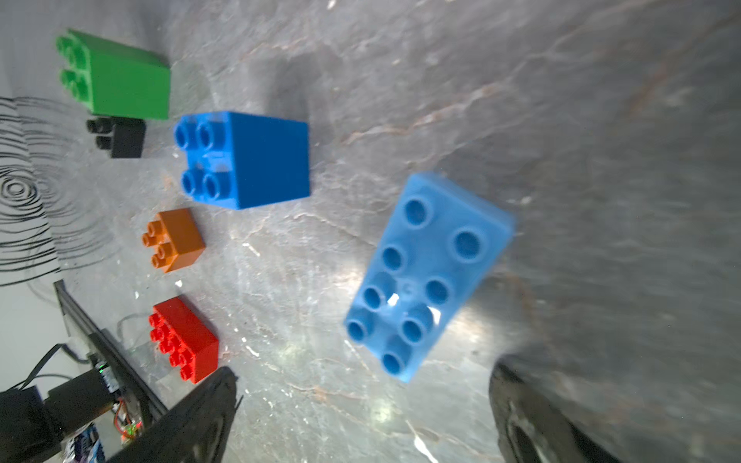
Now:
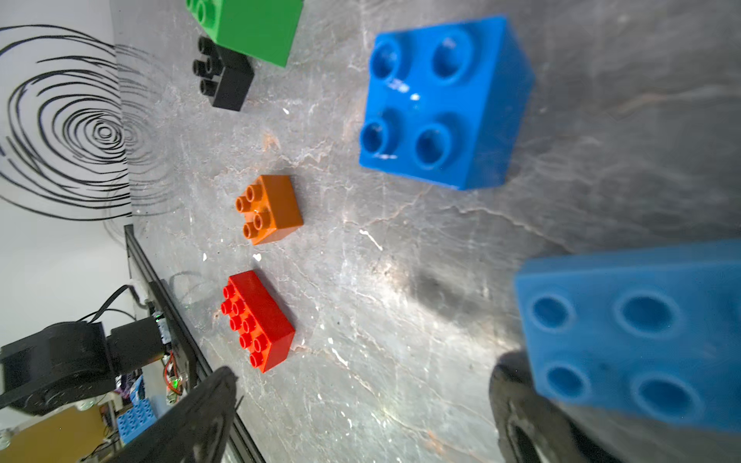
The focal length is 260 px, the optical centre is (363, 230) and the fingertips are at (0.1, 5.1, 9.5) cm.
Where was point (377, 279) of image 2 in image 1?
[261, 279]
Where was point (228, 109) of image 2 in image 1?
[129, 157]
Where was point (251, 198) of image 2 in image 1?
[152, 233]
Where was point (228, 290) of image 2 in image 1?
[153, 318]
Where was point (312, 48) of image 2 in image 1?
[183, 105]
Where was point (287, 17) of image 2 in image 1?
[156, 85]
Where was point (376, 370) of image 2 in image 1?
[276, 353]
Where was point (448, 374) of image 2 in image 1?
[315, 338]
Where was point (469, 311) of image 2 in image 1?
[315, 287]
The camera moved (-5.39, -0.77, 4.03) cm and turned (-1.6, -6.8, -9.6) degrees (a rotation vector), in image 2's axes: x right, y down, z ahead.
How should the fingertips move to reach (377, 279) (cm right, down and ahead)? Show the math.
In image 1: (261, 279)
Lens distortion: small
With the camera's turn undone = (261, 279) rotated by (1.6, 6.8, 9.6) degrees = (290, 255)
Parallax in x = 290 − 377 = -87 px
Pixels from centre = 290 − 363 = -73 px
Depth = (focal length × move right − pixels from centre × move ahead) / parallax = (260 × (-5.39) − (-73) × 4.03) / (-87) = (-1401.4 − (-294.19)) / (-87) = -1107.21 / (-87) = 12.7 cm
Right of the camera = (x − centre x) × depth / focal length = (377 − 363) × 12.7 / 260 = 0.7 cm
Down from the camera = (y − centre y) × depth / focal length = (279 − 230) × 12.7 / 260 = 2.4 cm
From the fingertips = (right, down, depth) − fingertips = (0.7, 2.4, 12.7) − (0.1, 5.1, 9.5) = (0.6, -2.7, 3.2) cm
If I closed now, would that point be between the fingertips? no
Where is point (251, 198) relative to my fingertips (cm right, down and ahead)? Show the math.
In image 1: (152, 233)
Lens distortion: small
With the camera's turn undone = (152, 233) rotated by (1.6, 6.8, 9.6) degrees = (201, 196)
Parallax in x = 201 − 251 = -50 px
Pixels from centre = 201 − 363 = -162 px
Depth = (focal length × move right − pixels from centre × move ahead) / parallax = (260 × (-5.39) − (-162) × 4.03) / (-50) = (-1401.4 − (-652.86)) / (-50) = -748.54 / (-50) = 15.0 cm
Right of the camera = (x − centre x) × depth / focal length = (251 − 363) × 15.0 / 260 = -6.5 cm
Down from the camera = (y − centre y) × depth / focal length = (198 − 230) × 15.0 / 260 = -1.8 cm
From the fingertips = (right, down, depth) − fingertips = (-6.5, -1.8, 15.0) − (0.1, 5.1, 9.5) = (-6.6, -6.9, 5.5) cm
If I closed now, would that point be between the fingertips? no
